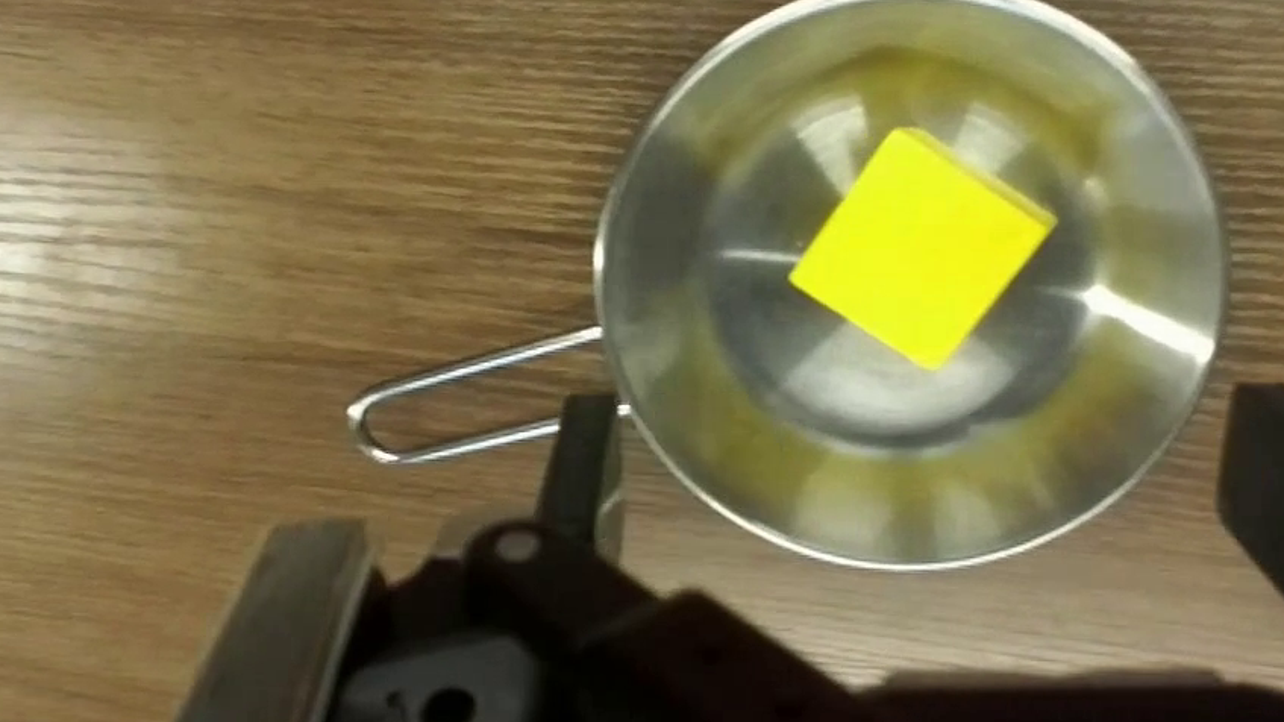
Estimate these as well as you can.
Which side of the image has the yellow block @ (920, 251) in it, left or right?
right
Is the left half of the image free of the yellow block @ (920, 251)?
yes
